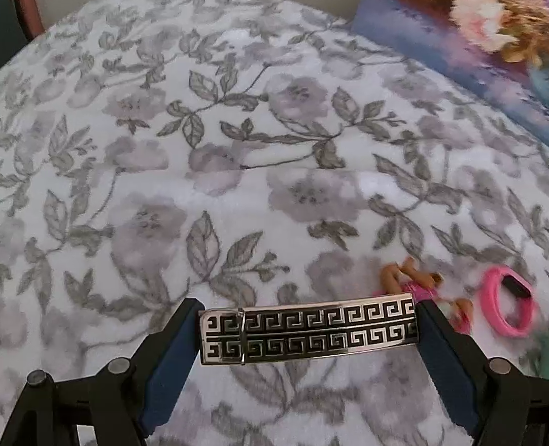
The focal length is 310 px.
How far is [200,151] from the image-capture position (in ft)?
0.845

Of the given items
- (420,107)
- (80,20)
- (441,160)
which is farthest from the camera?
(80,20)

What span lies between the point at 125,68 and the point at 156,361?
35.4 cm

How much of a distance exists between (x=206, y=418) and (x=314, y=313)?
12.9 cm

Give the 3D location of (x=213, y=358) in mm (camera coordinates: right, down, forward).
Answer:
(-23, 49, 103)

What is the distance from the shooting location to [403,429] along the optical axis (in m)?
0.168

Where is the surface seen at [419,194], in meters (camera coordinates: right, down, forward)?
(0.123, -0.025, 0.245)

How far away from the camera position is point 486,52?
26.8cm

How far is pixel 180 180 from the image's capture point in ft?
0.800

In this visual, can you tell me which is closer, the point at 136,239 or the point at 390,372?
the point at 390,372

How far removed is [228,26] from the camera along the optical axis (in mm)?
347

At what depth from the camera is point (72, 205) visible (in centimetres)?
23.2

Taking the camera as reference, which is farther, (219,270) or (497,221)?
(497,221)

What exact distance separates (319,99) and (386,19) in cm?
16.7

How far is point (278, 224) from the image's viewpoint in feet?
0.759

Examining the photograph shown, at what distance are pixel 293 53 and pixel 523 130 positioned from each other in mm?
312

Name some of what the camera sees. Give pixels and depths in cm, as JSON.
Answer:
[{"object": "pink wristband", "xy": [508, 301], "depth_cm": 20.5}, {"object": "grey floral blanket", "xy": [216, 156], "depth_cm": 25.6}, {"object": "flat metal buckle", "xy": [308, 331], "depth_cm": 10.6}]

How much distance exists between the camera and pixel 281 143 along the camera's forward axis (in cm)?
26.2
